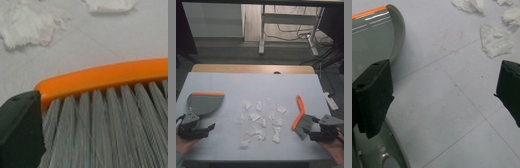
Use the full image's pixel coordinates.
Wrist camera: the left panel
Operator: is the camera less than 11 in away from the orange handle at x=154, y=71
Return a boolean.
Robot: true
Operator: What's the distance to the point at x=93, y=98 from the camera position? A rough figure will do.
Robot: Approximately 6 in.
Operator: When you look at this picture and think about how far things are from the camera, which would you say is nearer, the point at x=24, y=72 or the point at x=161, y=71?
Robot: the point at x=161, y=71
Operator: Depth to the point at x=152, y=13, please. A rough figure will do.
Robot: It's about 9 in away.
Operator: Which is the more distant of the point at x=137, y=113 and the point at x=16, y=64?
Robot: Probably the point at x=16, y=64.
